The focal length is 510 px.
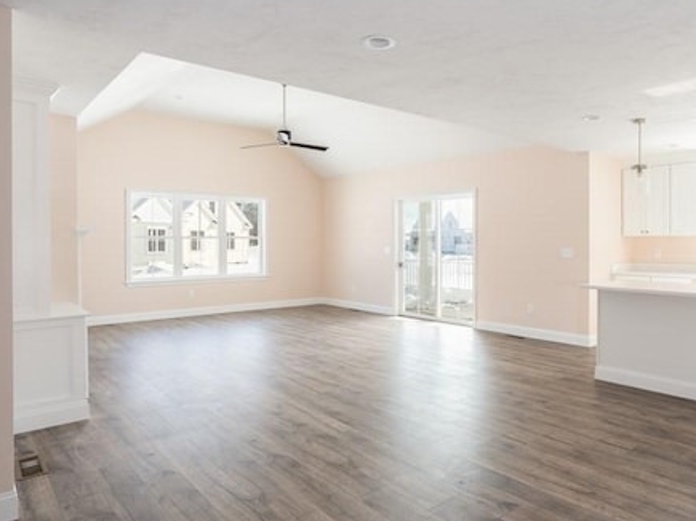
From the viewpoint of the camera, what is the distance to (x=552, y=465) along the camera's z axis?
9.76 ft

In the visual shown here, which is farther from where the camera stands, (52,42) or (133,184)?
(133,184)

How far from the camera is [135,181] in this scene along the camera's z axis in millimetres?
8593

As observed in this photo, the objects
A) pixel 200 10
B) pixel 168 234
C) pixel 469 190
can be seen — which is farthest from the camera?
pixel 168 234

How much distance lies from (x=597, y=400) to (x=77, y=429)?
4.01 meters

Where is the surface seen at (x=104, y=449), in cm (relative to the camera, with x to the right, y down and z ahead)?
(-155, 122, 355)

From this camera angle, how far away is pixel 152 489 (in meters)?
2.97

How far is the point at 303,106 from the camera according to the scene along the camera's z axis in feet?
25.2

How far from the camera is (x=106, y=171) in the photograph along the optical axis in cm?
834

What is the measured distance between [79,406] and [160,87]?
4313mm

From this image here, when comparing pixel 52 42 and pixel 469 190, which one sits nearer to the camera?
pixel 52 42

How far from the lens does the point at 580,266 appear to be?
621 cm

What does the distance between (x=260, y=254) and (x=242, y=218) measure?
78cm

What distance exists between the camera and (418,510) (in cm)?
257

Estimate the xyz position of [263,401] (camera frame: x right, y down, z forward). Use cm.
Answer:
(-69, 117, 440)

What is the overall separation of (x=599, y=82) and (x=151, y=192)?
7258 millimetres

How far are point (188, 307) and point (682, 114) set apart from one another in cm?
781

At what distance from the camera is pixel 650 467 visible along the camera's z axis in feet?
9.46

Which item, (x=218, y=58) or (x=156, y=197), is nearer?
(x=218, y=58)

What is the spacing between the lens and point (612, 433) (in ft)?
11.2

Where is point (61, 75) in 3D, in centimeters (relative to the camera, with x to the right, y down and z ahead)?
(-201, -132, 385)

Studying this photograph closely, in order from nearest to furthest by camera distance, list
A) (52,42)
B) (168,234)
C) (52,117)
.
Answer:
(52,42) → (52,117) → (168,234)

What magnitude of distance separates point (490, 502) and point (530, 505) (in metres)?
0.20
